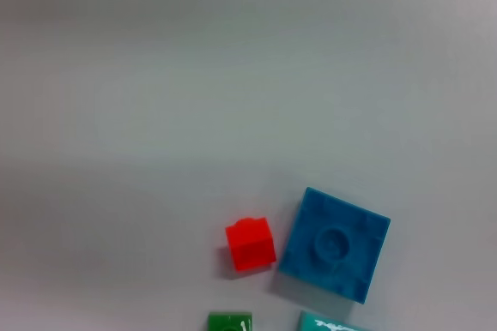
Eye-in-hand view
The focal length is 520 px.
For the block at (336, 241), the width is 1.2 inches.
